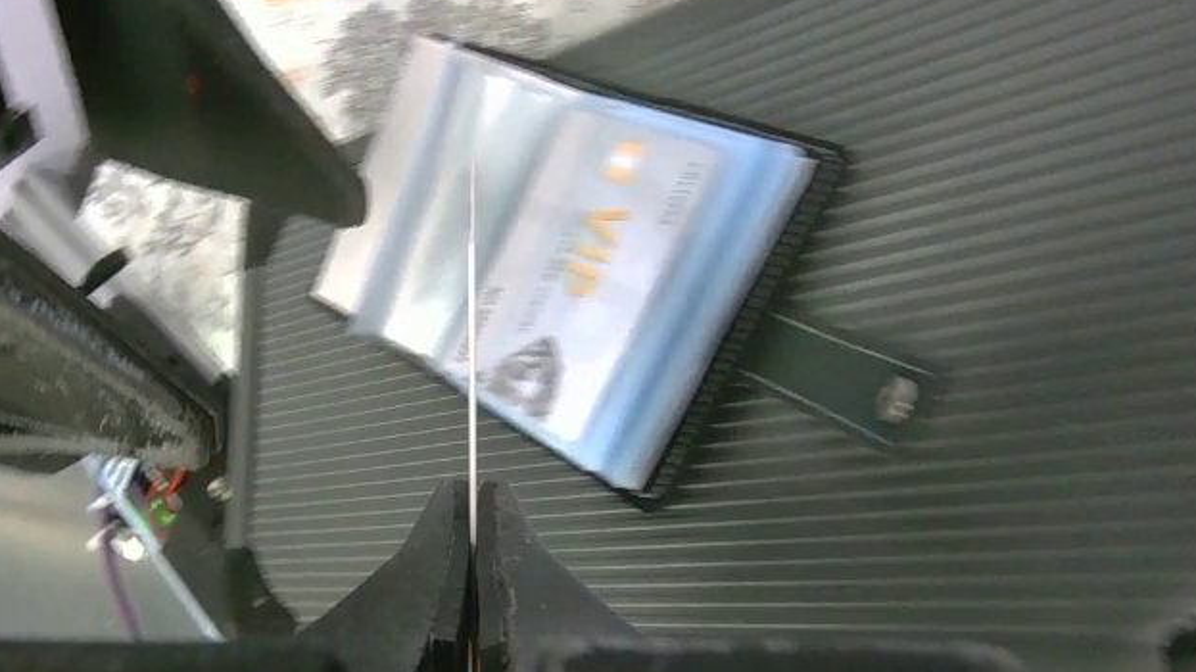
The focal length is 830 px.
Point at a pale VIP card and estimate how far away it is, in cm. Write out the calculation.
Location: (622, 179)
Opposite edges: (516, 407), (645, 128)
Size in the image = √((645 − 516)² + (407 − 128)²) = 307 px
True size ≈ 8.5 cm
Distance = focal length × true size / size in the image = 830 × 8.5 / 307 = 23.0 cm
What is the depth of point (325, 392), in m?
0.298
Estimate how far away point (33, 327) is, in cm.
12.9
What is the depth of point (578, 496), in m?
0.231
